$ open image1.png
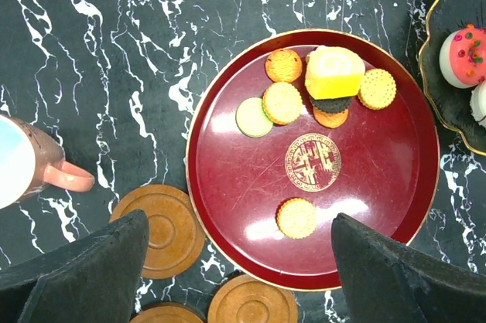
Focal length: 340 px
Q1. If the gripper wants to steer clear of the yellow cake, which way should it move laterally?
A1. left

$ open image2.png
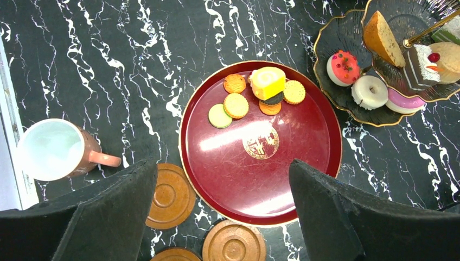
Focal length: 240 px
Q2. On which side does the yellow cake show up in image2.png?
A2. right

